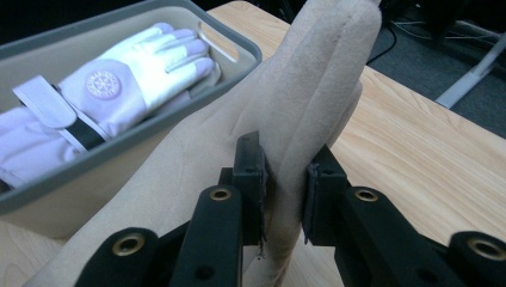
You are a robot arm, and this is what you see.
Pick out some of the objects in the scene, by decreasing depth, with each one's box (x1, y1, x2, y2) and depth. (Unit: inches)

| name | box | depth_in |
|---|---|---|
| white lavender glove | [0, 23, 216, 188] | 9.8 |
| gray plastic bin | [0, 0, 261, 238] | 7.7 |

